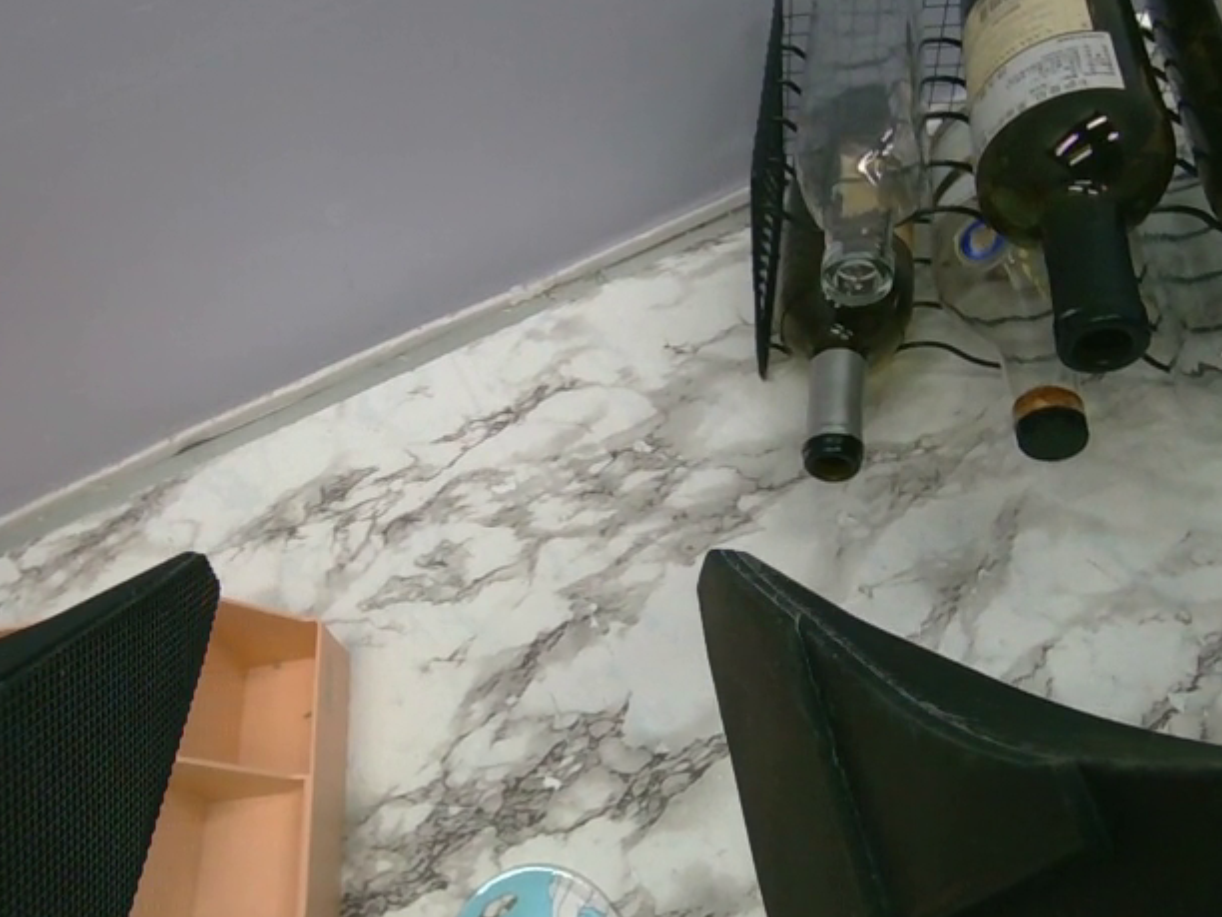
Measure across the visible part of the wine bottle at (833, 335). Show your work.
True span ≈ 6.3 cm
Edge pixels: (779, 330), (898, 341)
Span in pixels = sqrt((898 - 779)^2 + (341 - 330)^2) = 120 px
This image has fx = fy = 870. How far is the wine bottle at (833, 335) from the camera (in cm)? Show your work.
Depth = focal length * true span / span in pixels = 870 * 6.3 / 120 = 45.7 cm
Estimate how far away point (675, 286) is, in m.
0.599
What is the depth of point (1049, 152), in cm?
36.5
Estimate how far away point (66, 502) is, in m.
0.608
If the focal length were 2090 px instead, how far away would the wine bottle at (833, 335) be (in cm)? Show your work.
Depth = focal length * true span / span in pixels = 2090 * 6.3 / 120 = 109.7 cm
